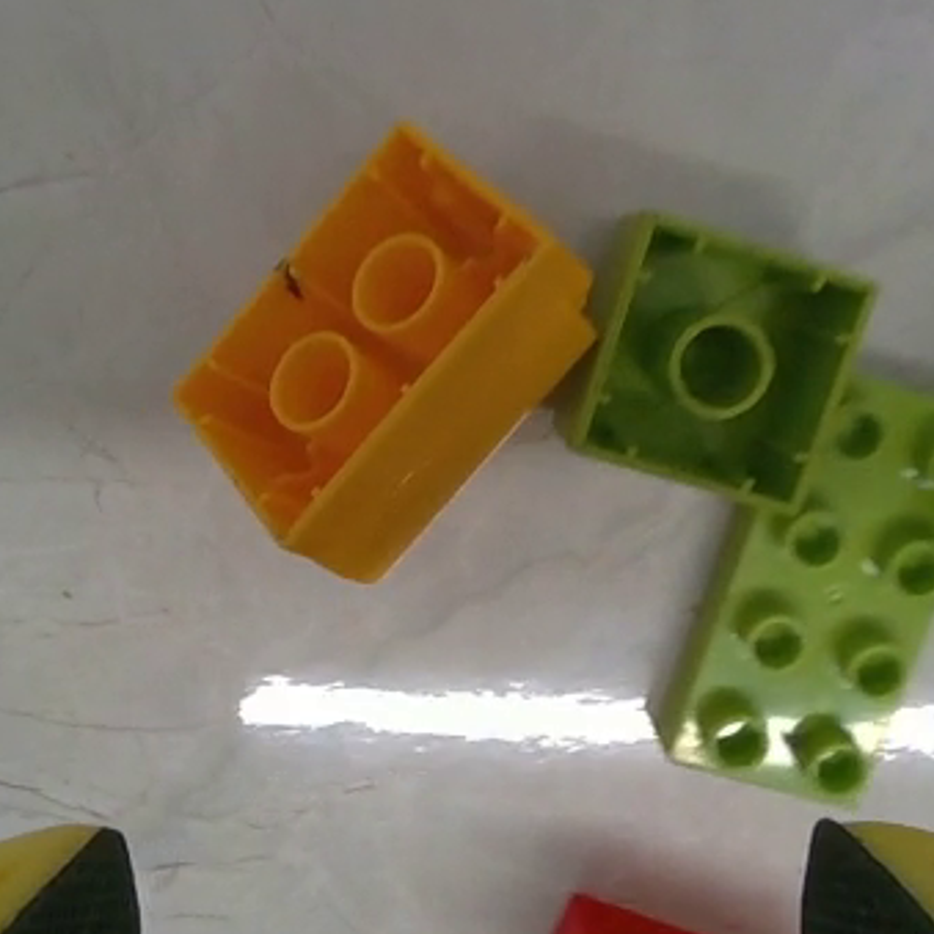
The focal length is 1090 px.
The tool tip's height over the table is 7.5 cm.
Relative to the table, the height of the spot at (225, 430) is 2.2 cm.
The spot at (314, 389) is 2.4 cm above the table.
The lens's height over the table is 15.8 cm.
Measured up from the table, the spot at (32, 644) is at 0.0 cm.
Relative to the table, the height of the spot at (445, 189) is 2.4 cm.
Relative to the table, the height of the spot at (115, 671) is 0.0 cm.
